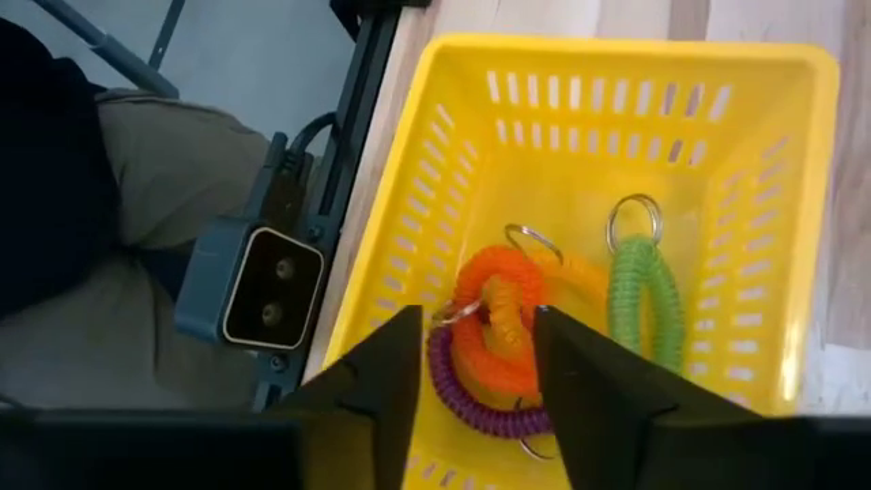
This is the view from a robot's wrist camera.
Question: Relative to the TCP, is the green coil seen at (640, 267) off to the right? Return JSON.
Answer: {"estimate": true}

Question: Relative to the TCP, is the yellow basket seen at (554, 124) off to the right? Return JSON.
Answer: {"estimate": true}

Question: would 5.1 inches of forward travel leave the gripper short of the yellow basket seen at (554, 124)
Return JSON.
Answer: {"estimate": false}

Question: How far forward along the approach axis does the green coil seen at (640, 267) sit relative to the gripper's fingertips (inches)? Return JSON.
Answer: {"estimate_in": 1.4}

